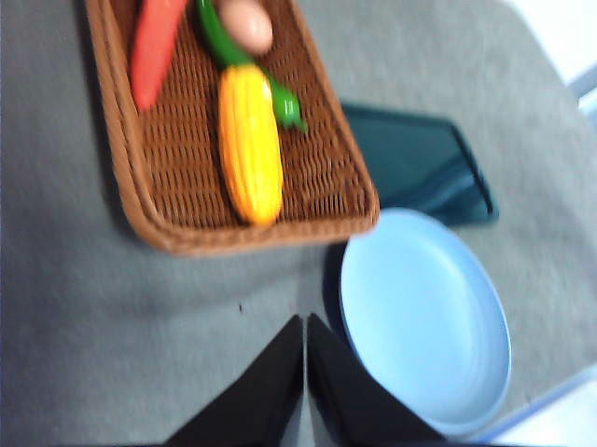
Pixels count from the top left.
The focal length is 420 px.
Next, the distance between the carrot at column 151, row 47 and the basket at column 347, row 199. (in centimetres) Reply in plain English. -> The Euclidean distance from the carrot at column 151, row 47 to the basket at column 347, row 199 measures 19.5 cm.
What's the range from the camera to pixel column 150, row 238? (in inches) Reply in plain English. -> The camera sees pixel column 150, row 238 at a depth of 9.4 in.
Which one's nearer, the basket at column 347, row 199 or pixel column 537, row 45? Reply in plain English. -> Between pixel column 537, row 45 and the basket at column 347, row 199, the nearer to the camera turns out to be the basket at column 347, row 199.
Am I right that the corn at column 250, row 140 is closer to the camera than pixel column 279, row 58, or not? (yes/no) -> yes
